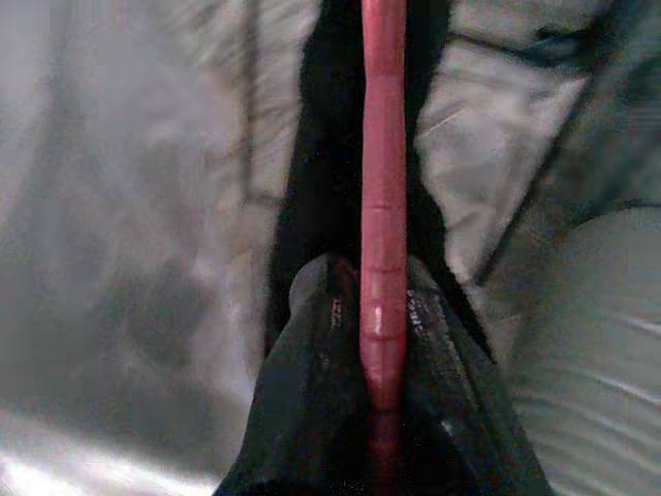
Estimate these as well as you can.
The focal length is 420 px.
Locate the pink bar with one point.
column 384, row 207
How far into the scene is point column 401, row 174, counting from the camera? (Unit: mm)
65
